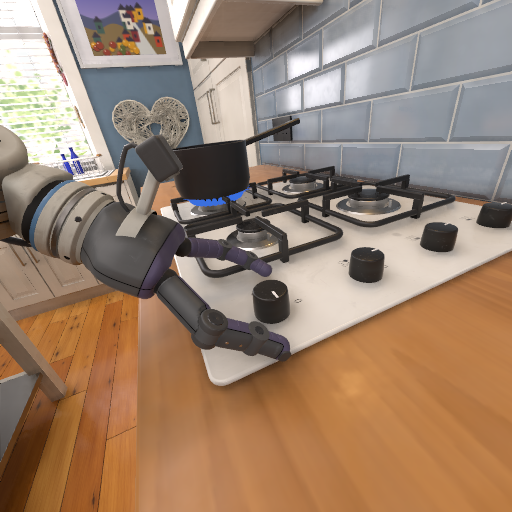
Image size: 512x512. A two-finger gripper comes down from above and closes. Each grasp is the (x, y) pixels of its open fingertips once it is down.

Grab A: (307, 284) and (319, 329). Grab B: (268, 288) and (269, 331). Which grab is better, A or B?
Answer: B

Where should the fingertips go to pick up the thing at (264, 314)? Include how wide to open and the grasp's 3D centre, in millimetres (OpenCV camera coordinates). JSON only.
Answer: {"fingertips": [[243, 310], [300, 304]], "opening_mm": 56, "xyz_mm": [15, 50, 232]}

